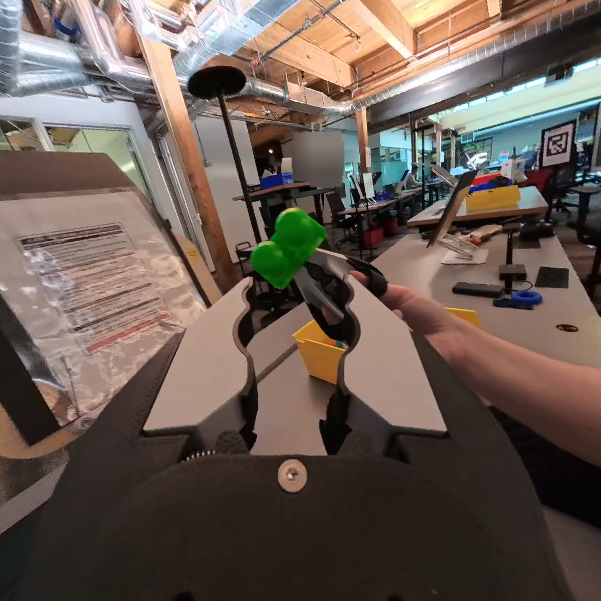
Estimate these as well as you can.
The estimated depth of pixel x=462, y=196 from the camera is 111.3 cm.
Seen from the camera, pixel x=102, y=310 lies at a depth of 37.0 cm.
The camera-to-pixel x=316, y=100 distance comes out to 482.8 cm.
